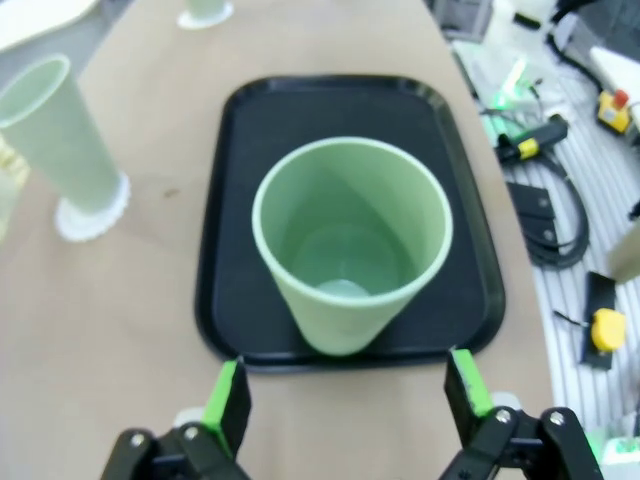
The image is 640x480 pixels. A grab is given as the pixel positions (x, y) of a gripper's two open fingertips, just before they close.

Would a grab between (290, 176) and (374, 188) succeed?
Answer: No

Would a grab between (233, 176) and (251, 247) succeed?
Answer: No

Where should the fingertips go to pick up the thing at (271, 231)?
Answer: [[344, 291], [356, 350]]

